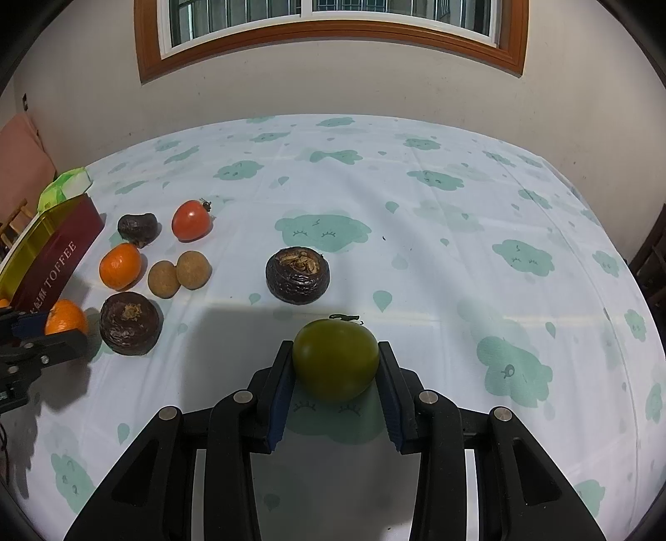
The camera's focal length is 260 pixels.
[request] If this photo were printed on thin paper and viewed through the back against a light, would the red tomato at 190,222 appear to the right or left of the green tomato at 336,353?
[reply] right
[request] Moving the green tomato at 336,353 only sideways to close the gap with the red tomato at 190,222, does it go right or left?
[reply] left
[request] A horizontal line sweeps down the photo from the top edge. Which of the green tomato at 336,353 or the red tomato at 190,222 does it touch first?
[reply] the red tomato
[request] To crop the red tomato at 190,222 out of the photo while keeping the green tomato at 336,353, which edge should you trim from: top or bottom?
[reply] top
